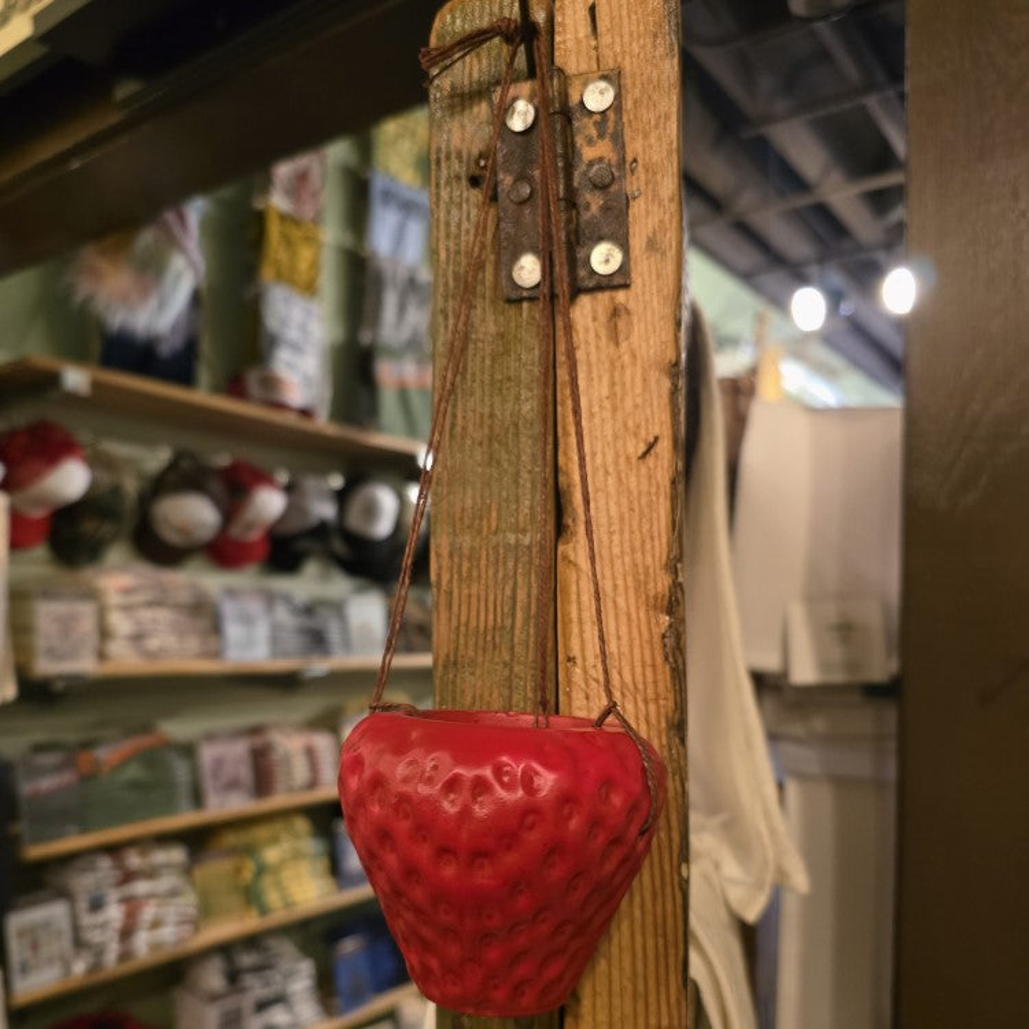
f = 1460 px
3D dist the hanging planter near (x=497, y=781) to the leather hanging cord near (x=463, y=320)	0.161 metres
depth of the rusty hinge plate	0.516 metres
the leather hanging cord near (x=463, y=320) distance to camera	0.503 metres
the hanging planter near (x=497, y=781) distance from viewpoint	0.438 metres
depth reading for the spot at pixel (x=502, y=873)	0.441 metres
